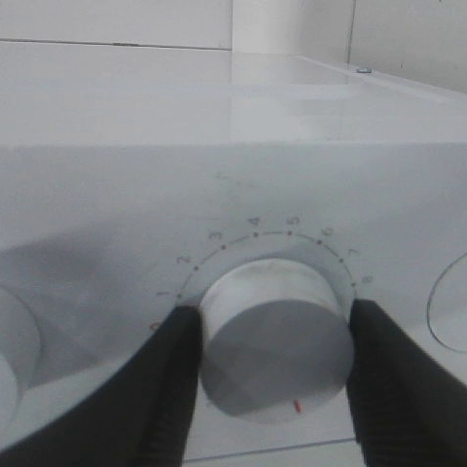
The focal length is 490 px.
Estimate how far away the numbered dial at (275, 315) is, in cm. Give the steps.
Real span ≈ 3.7 cm
Edge pixels: (274, 258), (278, 420)
Apparent span = √((278 - 274)² + (420 - 258)²) = 162 px
Distance from the camera = focal length · real span / apparent span = 490 · 3.7 / 162 = 11.2 cm
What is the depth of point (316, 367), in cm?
10.9
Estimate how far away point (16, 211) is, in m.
0.106
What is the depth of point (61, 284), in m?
0.114
